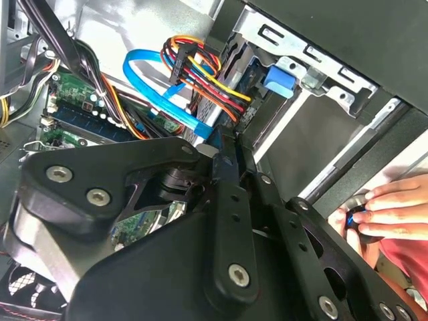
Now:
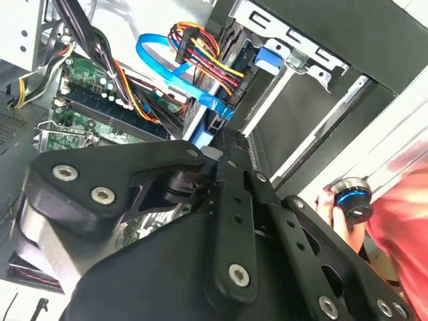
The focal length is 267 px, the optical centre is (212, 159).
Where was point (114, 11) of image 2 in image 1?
[104, 22]
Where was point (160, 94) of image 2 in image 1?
[155, 112]
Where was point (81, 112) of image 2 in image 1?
[71, 131]
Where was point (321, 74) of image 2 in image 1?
[342, 96]
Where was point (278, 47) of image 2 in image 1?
[292, 66]
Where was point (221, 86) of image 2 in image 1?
[223, 111]
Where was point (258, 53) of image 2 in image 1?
[268, 72]
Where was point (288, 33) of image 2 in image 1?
[306, 51]
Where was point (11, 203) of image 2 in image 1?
out of view
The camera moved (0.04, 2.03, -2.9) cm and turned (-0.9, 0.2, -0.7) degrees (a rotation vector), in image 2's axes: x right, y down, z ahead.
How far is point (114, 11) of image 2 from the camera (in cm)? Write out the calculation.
In image 1: (104, 22)
Lens distortion: small
Without the rotation = (104, 22) rotated by (0.9, -0.2, 0.7) degrees = (104, 15)
Shift in x = 104 - 114 = -10 px
Pixels from centre = 104 - 212 = -108 px
Depth = (focal length * move right - pixels from centre * move ahead) / shift = (267 * 0.04 - (-108) * (-2.9)) / (-10) = (10.68 - 313.2) / (-10) = -302.52 / (-10) = 30.3 cm
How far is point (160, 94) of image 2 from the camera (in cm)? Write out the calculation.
In image 1: (155, 112)
Lens distortion: small
Without the rotation = (155, 112) rotated by (0.9, -0.2, 0.7) degrees = (154, 107)
Shift in y = 107 - 94 = 13 px
Pixels from centre = 107 - 159 = -52 px
Depth = (focal length * move down - pixels from centre * move ahead) / shift = (267 * 2.03 - (-52) * (-2.9)) / 13 = (542.01 - 150.8) / 13 = 391.21 / 13 = 30.1 cm
